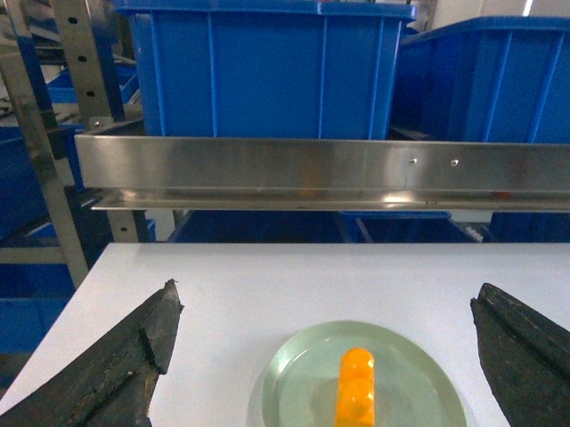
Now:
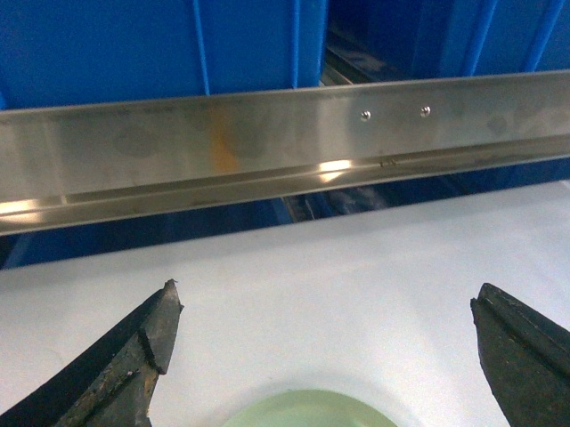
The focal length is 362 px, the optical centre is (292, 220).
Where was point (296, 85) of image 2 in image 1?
[370, 138]
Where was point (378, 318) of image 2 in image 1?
[417, 302]
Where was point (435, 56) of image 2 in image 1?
[460, 129]
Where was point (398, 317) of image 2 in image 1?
[432, 303]
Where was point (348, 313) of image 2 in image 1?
[394, 296]
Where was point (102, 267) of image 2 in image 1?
[228, 250]
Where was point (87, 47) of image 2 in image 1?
[263, 110]
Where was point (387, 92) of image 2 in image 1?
[427, 147]
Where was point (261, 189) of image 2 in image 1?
[341, 203]
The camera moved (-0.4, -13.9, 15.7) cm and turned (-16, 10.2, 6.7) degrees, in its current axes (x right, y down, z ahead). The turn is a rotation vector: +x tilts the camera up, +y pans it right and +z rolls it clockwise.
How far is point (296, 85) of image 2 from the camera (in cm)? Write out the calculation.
In image 1: (370, 138)
Lens distortion: small
Without the rotation = (370, 138) rotated by (16, -10.2, -6.7) degrees = (292, 19)
Parallax in y = 19 - 85 = -66 px
Pixels from centre = 19 - 220 = -201 px
Depth = (focal length * move down - pixels from centre * move ahead) / parallax = (362 * (-13.9) - (-201) * 15.7) / (-66) = (-5031.8 - (-3155.7)) / (-66) = -1876.1 / (-66) = 28.4 cm
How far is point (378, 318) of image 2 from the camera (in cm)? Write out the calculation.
In image 1: (417, 302)
Lens distortion: small
Without the rotation = (417, 302) rotated by (16, -10.2, -6.7) degrees = (349, 188)
Parallax in y = 188 - 318 = -130 px
Pixels from centre = 188 - 220 = -32 px
Depth = (focal length * move down - pixels from centre * move ahead) / parallax = (362 * (-13.9) - (-32) * 15.7) / (-130) = (-5031.8 - (-502.4)) / (-130) = -4529.4 / (-130) = 34.8 cm
